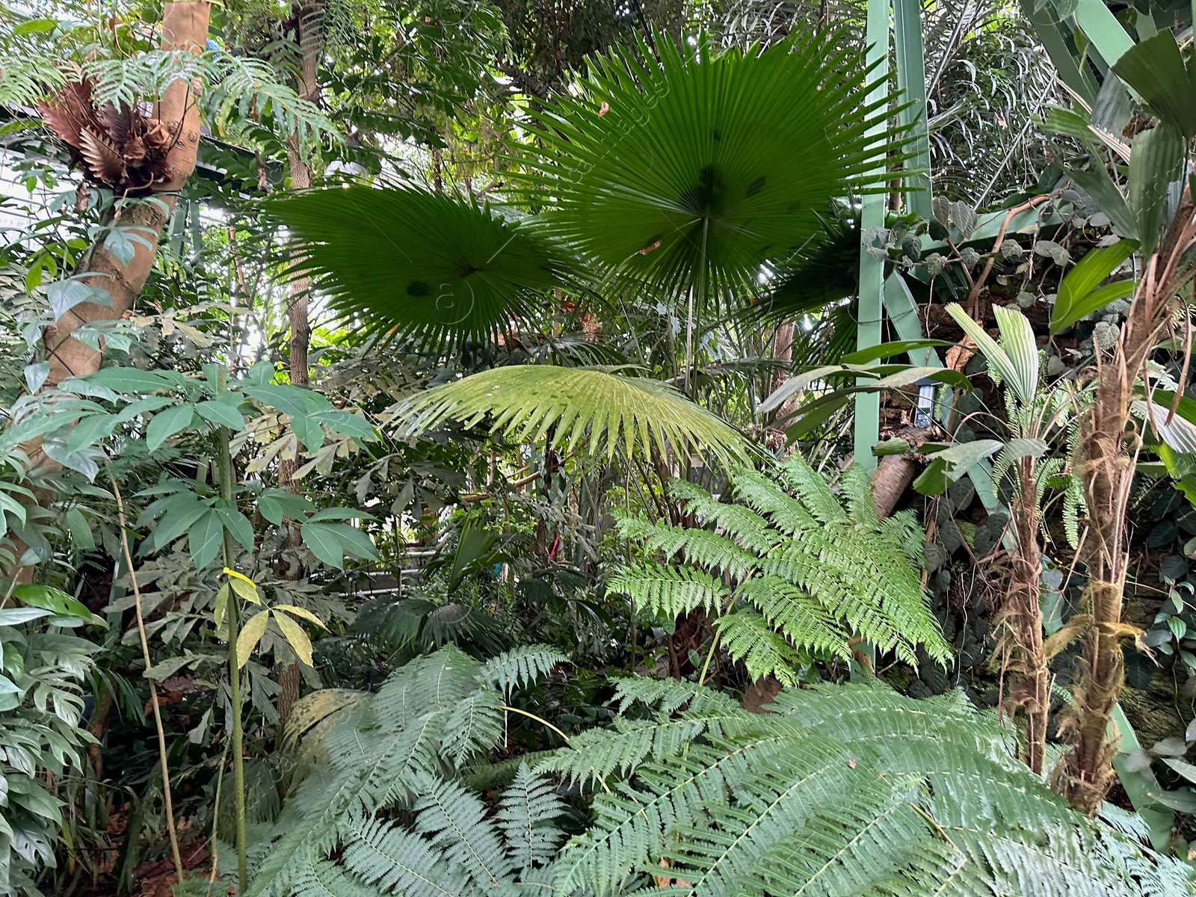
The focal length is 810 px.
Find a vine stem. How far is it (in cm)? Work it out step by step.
Position in the image: (152, 691)
Endpoints: (113, 480), (181, 882)
Size in pixels = sqrt((181 - 113)^2 + (882 - 480)^2) = 408 px
Real size: about 109.7 cm
Distance = focal length * real size / size in pixels = 810 * 109.7 / 408 = 217.8 cm
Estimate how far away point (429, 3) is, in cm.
348.4
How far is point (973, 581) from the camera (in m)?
2.522
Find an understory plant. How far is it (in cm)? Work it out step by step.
Position in the image: (786, 571)
Endpoints: (623, 535), (925, 595)
Size in pixels = sqrt((925 - 623)^2 + (595 - 535)^2) = 308 px
Real size: about 74.0 cm
Distance = focal length * real size / size in pixels = 810 * 74.0 / 308 = 194.6 cm
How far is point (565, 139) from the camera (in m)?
2.375
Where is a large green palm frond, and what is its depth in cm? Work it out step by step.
Position in the image: (706, 158)
Endpoints: (530, 194), (885, 115)
Size in pixels = sqrt((885 - 530)^2 + (194 - 115)^2) = 364 px
Real size: about 106.5 cm
Distance = focal length * real size / size in pixels = 810 * 106.5 / 364 = 237.0 cm
